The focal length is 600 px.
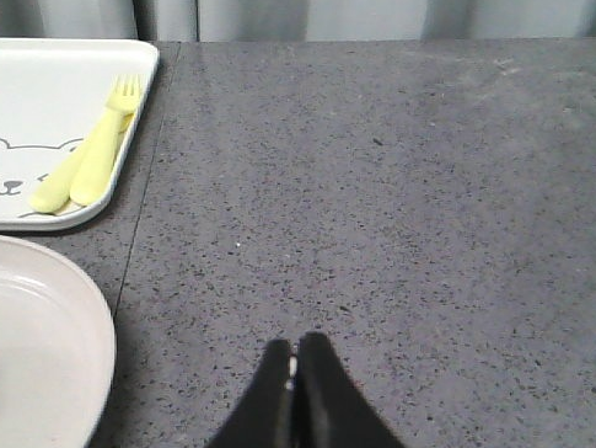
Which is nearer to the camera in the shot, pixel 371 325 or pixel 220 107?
pixel 371 325

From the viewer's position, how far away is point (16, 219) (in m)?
0.369

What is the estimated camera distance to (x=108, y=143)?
0.437m

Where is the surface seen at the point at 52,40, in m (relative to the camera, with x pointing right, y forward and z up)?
(-0.230, 0.567, 0.172)

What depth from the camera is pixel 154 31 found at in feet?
2.016

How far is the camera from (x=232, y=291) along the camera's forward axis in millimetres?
345

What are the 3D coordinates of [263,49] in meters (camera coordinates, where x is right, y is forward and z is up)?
(-0.034, 0.596, 0.171)

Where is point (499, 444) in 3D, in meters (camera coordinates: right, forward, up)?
(0.090, 0.276, -0.099)

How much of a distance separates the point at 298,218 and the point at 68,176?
0.159 meters

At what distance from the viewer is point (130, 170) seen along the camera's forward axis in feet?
1.420

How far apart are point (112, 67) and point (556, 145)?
387 mm

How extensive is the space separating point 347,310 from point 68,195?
20.0 centimetres

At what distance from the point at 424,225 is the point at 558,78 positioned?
0.873ft

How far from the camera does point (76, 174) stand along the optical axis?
41.0cm

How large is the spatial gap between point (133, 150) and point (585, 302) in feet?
1.050

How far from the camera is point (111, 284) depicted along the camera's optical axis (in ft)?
1.140

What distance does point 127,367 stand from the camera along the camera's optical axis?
1.000 feet

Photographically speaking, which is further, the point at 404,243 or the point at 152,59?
the point at 152,59

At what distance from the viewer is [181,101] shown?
513mm

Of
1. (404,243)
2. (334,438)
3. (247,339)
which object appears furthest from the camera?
(404,243)

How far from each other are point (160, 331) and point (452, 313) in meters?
0.159

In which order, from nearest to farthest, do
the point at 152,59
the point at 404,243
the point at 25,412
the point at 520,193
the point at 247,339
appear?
the point at 25,412 → the point at 247,339 → the point at 404,243 → the point at 520,193 → the point at 152,59

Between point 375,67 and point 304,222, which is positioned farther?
point 375,67
